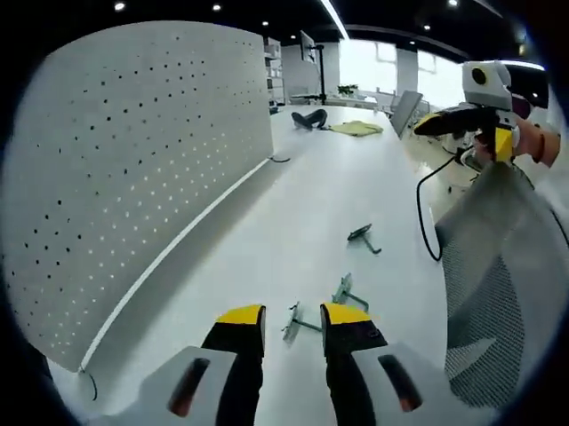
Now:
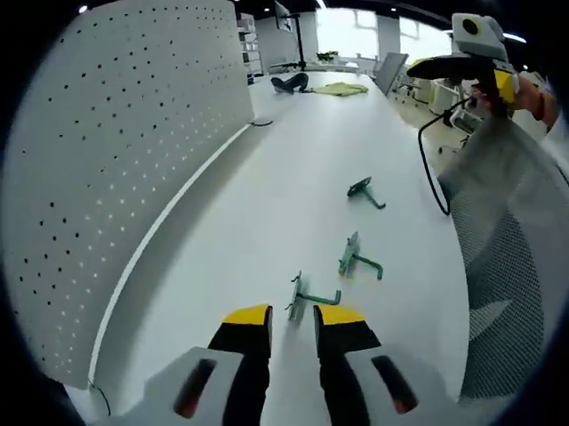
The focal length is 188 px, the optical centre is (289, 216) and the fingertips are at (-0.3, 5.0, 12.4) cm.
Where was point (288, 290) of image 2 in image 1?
[286, 315]
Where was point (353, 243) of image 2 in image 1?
[346, 282]
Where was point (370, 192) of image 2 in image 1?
[368, 237]
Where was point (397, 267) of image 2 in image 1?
[383, 305]
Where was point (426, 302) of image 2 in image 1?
[405, 337]
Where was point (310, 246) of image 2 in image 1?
[309, 281]
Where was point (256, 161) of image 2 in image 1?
[270, 197]
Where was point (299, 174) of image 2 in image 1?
[308, 215]
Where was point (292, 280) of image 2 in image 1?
[291, 307]
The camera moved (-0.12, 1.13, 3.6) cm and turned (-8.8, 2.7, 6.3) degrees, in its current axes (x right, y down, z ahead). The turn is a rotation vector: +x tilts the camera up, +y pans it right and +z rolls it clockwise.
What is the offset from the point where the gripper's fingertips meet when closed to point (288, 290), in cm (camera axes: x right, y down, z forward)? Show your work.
Same point in image 1: (286, 315)
Lens distortion: small
With the camera's turn undone = (286, 315) rotated by (8.8, -2.7, -6.3) degrees = (286, 281)
Shift in y = 281 − 290 = -9 px, too small to triangulate
Depth by eye ≈ 16.6 cm
Right of the camera ≈ -0.1 cm
Down from the camera ≈ 6.8 cm
From the fingertips = (right, down, depth) − fingertips = (-0.1, 6.8, 16.6) − (-0.3, 5.0, 12.4) = (0.2, 1.8, 4.2) cm
Between the fingers? no
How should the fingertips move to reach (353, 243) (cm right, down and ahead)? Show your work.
Same point in image 1: (346, 282)
Lens distortion: too large to triangulate
Depth by eye ≈ 18.1 cm
Right of the camera ≈ 6.5 cm
Down from the camera ≈ 2.7 cm
From the fingertips = (right, down, depth) − fingertips = (6.5, 2.7, 18.1) − (-0.3, 5.0, 12.4) = (6.8, -2.3, 5.7) cm
Between the fingers? no
